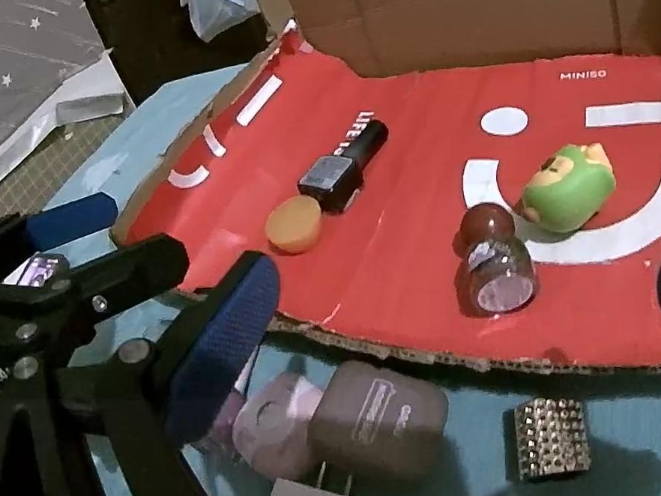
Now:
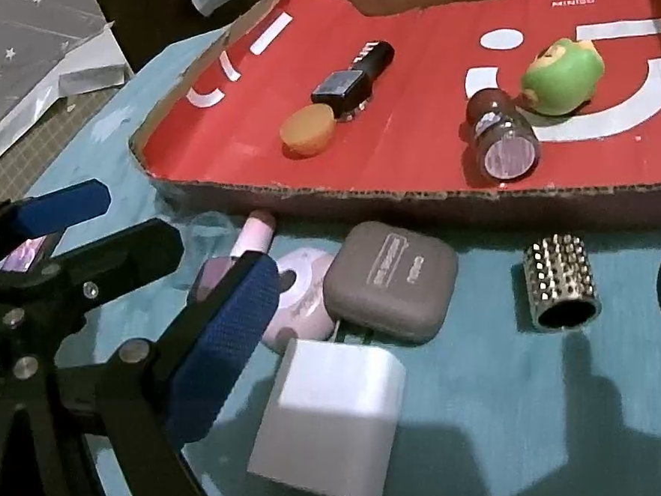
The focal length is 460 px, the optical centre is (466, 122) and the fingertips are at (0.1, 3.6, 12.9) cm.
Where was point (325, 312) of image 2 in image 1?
[311, 453]
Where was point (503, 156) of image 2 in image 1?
[499, 292]
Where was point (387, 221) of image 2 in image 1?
[374, 363]
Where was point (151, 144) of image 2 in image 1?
[134, 232]
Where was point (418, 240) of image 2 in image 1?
[405, 385]
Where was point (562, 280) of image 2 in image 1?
[552, 451]
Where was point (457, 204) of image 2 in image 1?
[446, 365]
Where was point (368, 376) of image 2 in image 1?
out of view
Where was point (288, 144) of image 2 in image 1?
[273, 242]
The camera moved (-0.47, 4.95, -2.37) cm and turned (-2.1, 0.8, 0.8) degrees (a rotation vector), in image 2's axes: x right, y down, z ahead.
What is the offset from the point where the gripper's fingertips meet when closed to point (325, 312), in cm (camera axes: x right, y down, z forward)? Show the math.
In image 1: (311, 453)
Lens distortion: too large to triangulate
Estimated depth: about 16.8 cm
Right of the camera: about -5.7 cm
Down from the camera: about 7.6 cm
From the fingertips = (right, down, depth) - fingertips = (-5.7, 7.6, 16.8) - (0.1, 3.6, 12.9) = (-5.8, 4.0, 3.9) cm
Between the fingers? no
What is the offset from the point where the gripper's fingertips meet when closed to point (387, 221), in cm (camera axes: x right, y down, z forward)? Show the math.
In image 1: (374, 363)
Lens distortion: too large to triangulate
Estimated depth: about 20.1 cm
Right of the camera = (x - centre x) * depth / focal length = (387 - 466) * 20.1 / 460 = -3.5 cm
Down from the camera = (y - centre y) * depth / focal length = (221 - 122) * 20.1 / 460 = 4.3 cm
From the fingertips = (right, down, depth) - fingertips = (-3.5, 4.3, 20.1) - (0.1, 3.6, 12.9) = (-3.6, 0.7, 7.2) cm
Between the fingers? no
